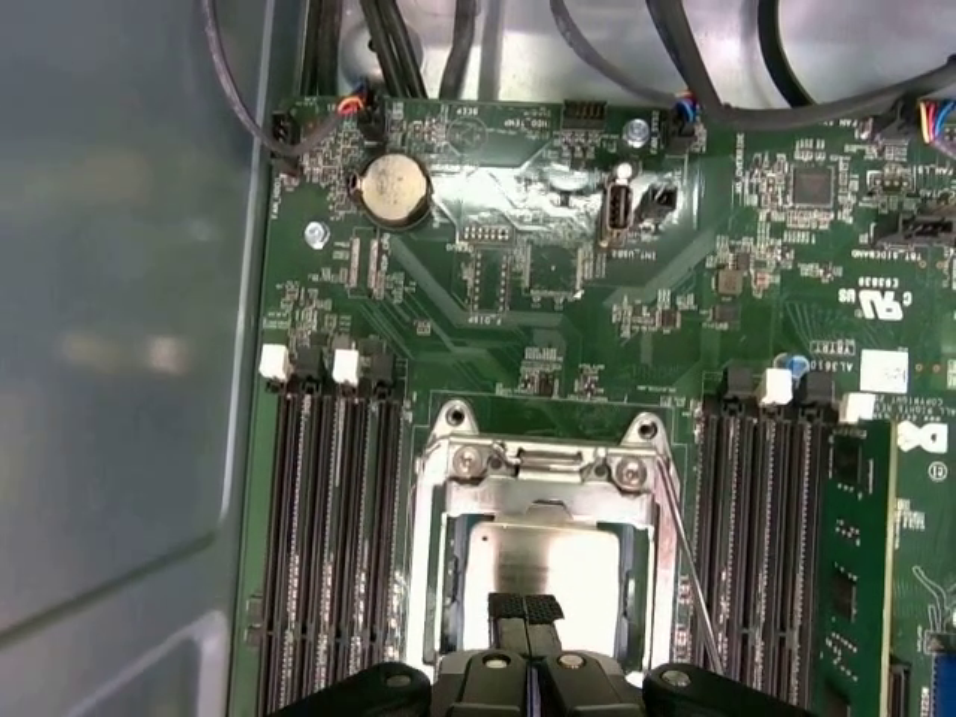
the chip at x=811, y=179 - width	12 mm
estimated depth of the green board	176 mm
